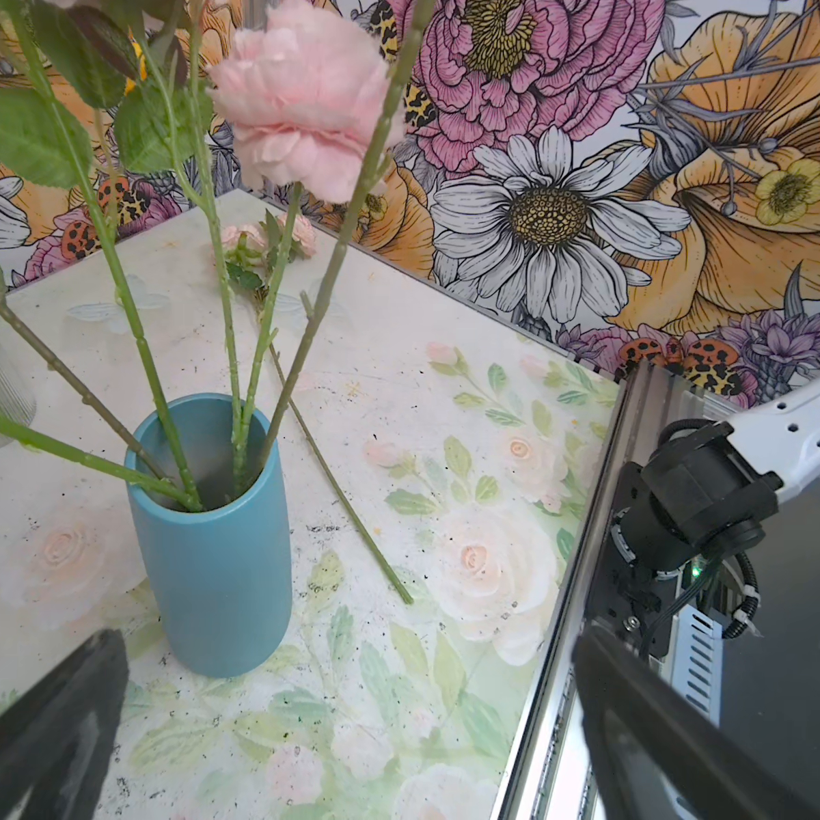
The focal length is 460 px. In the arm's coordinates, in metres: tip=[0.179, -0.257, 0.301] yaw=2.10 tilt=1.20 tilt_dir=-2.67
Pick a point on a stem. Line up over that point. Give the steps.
Stem: pixel (242, 434)
Going straight down, the gripper lands at: (291, 780)
Gap right in the image ≈ -0.045 m
Gap up in the image ≈ 0.120 m
Image right, in the arm's axes = (cos(yaw), sin(yaw)) = (cos(2.10), sin(2.10)) = (-0.505, 0.863)
Image up, in the arm's axes = (-sin(yaw), cos(yaw)) = (-0.863, -0.505)
Move = gap right · image right + gap up · image up = -0.045 · (-0.505, 0.863) + 0.120 · (-0.863, -0.505) = (-0.081, -0.099) m
Goal = tip + move = (0.179, -0.257) + (-0.081, -0.099) = (0.098, -0.356) m
Length of the move = √((-0.081)² + (-0.099)²) = 0.128 m
Lined up already (within 0.02 m)? 0.128 ≥ 0.02, so no
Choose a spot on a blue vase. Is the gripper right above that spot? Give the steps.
Blue vase: pixel (215, 556)
Going straight down, the gripper lands at: (291, 780)
Gap right in the image ≈ -0.050 m
Gap up in the image ≈ 0.067 m
Image right, in the arm's axes = (cos(yaw), sin(yaw)) = (cos(2.10), sin(2.10)) = (-0.505, 0.863)
Image up, in the arm's axes = (-sin(yaw), cos(yaw)) = (-0.863, -0.505)
Move = gap right · image right + gap up · image up = -0.050 · (-0.505, 0.863) + 0.067 · (-0.863, -0.505) = (-0.033, -0.077) m
Goal = tip + move = (0.179, -0.257) + (-0.033, -0.077) = (0.146, -0.334) m
Length of the move = √((-0.033)² + (-0.077)²) = 0.084 m
Lined up (within 0.02 m)? 0.084 ≥ 0.02, so no
